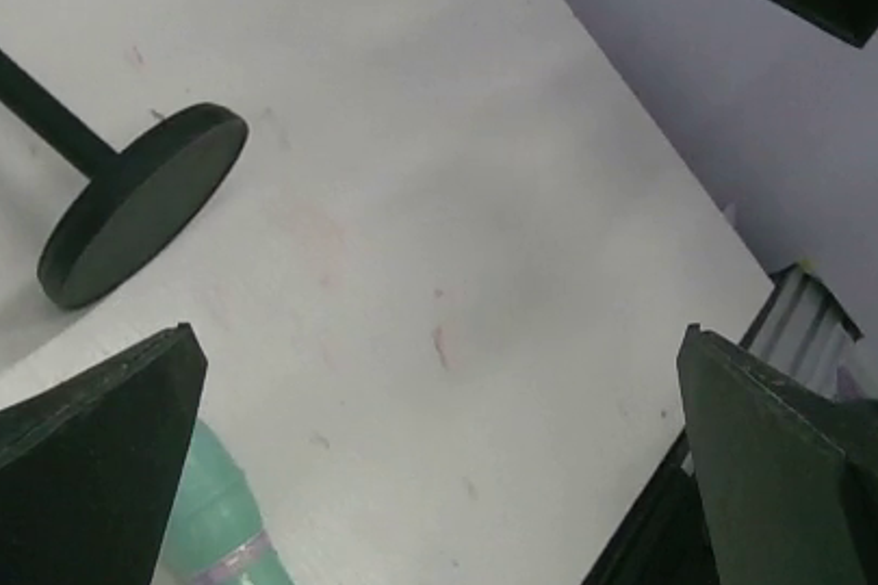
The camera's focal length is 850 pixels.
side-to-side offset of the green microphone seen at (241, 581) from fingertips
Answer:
Left: 8.7 centimetres.
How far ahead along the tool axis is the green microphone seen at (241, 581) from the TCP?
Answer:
Roughly 3.3 centimetres.
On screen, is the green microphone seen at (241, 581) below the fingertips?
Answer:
Yes.
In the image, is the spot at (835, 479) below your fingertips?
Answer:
Yes.
